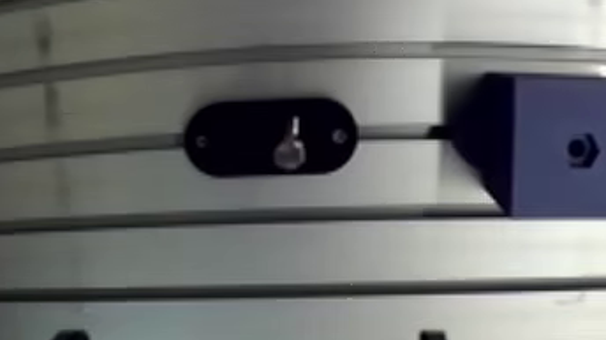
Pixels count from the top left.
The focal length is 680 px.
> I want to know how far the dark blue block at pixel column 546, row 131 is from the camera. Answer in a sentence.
From the lens, the dark blue block at pixel column 546, row 131 is about 33.5cm away.
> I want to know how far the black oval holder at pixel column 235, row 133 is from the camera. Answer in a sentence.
From the lens, the black oval holder at pixel column 235, row 133 is about 38.9cm away.
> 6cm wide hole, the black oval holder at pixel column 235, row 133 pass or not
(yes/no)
Yes
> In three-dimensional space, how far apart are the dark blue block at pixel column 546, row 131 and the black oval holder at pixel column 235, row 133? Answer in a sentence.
Measured in 3D, the distance from the dark blue block at pixel column 546, row 131 to the black oval holder at pixel column 235, row 133 is 18.0cm.
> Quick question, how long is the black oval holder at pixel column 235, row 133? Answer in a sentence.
The physical length of the black oval holder at pixel column 235, row 133 comes to roughly 10.5cm.
